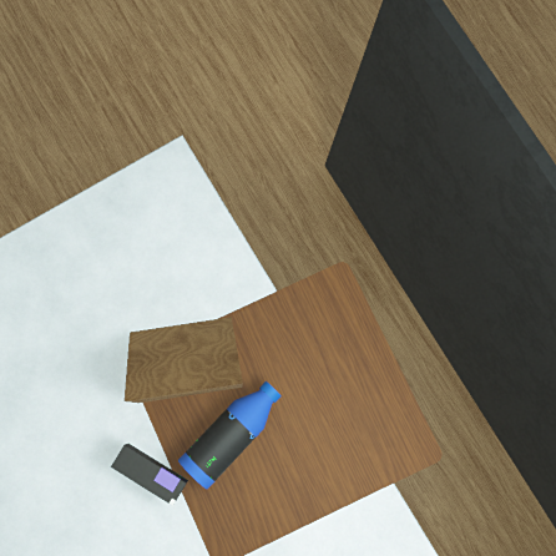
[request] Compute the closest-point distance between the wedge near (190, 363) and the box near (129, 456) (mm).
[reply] 57
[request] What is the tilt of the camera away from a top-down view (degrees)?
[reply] 9
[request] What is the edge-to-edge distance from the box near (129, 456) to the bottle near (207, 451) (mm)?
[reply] 12
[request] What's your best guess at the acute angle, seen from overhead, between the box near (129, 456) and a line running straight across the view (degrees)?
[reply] 30
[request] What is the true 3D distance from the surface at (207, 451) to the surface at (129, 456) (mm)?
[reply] 106
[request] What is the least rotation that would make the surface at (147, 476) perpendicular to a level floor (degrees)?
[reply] 90
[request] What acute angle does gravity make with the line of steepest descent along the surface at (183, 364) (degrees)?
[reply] 32
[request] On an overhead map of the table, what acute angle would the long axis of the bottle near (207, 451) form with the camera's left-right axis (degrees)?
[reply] 47
